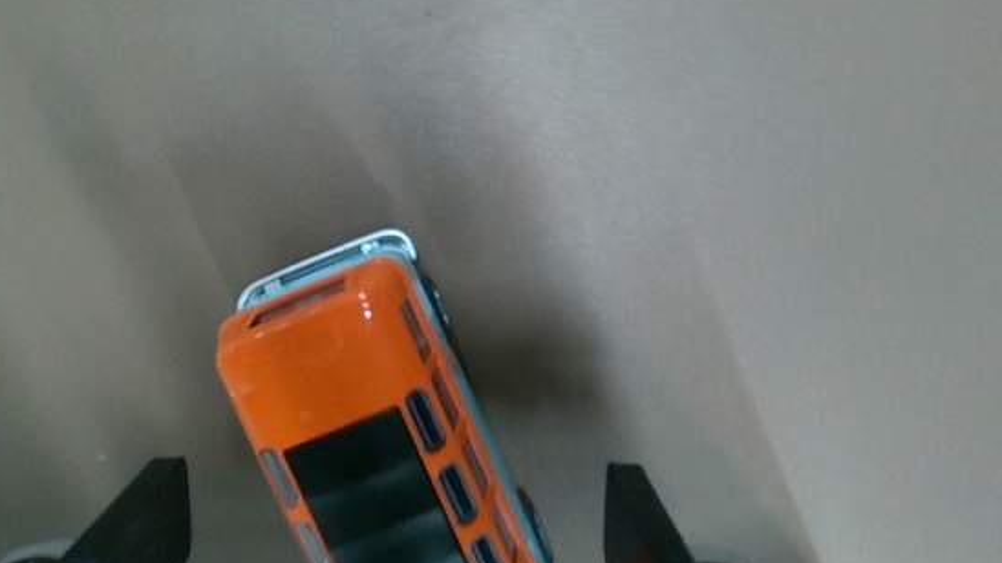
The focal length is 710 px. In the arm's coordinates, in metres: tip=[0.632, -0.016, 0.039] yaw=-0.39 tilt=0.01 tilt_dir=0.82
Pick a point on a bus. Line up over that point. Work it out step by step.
Bus: pixel (353, 403)
Spot straight below the gripper: (404, 481)
Error right in the image ≈ -0.009 m
Error up in the image ≈ 0.024 m
Image right, in the arm's axes = (cos(yaw), sin(yaw)) = (cos(-0.39), sin(-0.39)) = (0.925, -0.380)
Image up, in the arm's axes = (-sin(yaw), cos(yaw)) = (0.380, 0.925)
Move = error right × image right + error up × image up = -0.009 × (0.925, -0.380) + 0.024 × (0.380, 0.925) = (0.001, 0.026) m
Goal = tip + move = (0.632, -0.016) + (0.001, 0.026) = (0.633, 0.010) m
Length of the move = √(0.001² + 0.026²) = 0.026 m
Already lined up (within 0.02 m)? 0.026 ≥ 0.02, so no
